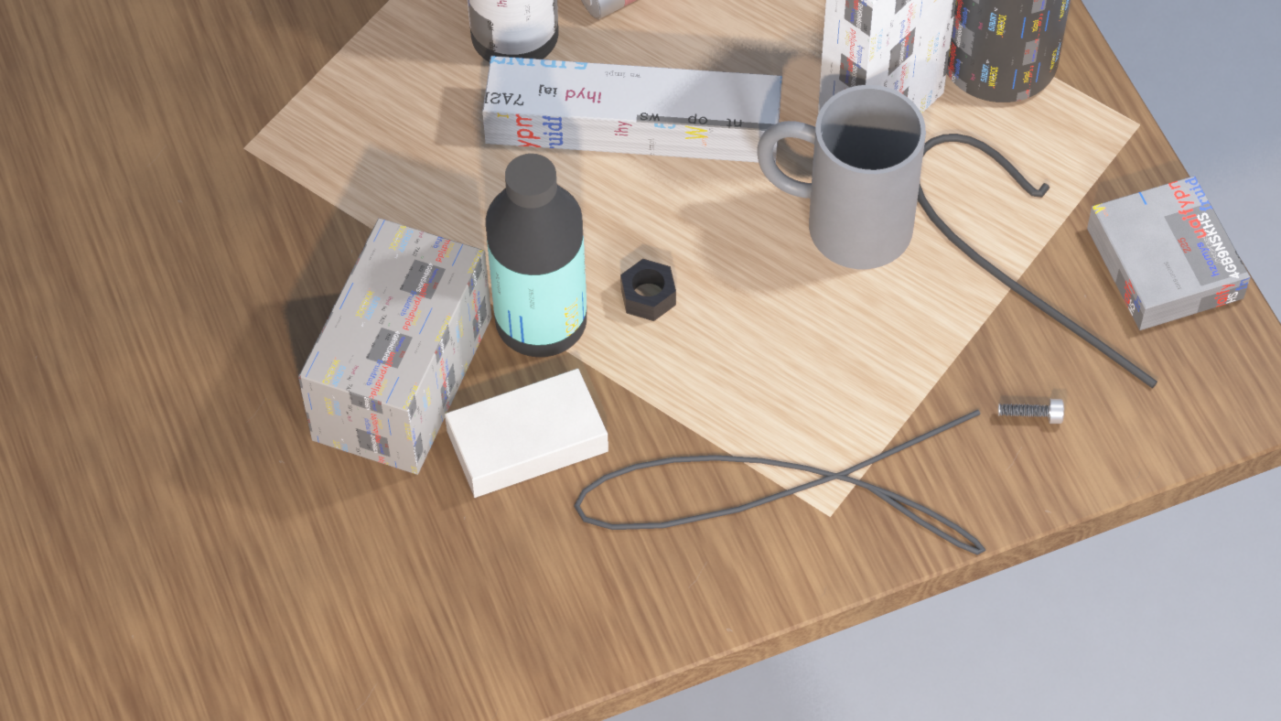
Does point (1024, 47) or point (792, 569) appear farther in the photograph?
point (1024, 47)

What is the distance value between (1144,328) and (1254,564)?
0.968 metres

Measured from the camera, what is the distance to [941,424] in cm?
175.9

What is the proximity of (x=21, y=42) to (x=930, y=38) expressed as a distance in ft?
1.989

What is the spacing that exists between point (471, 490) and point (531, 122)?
0.258 metres

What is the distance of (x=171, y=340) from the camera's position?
1.796m

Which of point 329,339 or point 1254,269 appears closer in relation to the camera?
point 329,339

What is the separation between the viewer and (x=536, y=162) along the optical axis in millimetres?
1672

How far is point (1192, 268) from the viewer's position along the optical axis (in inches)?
70.27

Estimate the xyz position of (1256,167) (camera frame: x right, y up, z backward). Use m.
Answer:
(0.630, 0.197, -2.934)

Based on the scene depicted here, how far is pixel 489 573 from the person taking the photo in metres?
1.709

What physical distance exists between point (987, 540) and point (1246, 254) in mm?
1247

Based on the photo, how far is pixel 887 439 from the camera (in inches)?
69.04

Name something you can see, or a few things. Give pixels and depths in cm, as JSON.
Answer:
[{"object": "bottle", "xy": [536, 260], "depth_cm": 169.3}]

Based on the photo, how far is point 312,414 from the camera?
1.726 metres

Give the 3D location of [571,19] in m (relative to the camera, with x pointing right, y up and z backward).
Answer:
(-0.046, 0.228, -1.924)

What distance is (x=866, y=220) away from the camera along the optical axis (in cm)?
177.2

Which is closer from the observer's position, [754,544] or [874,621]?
[754,544]
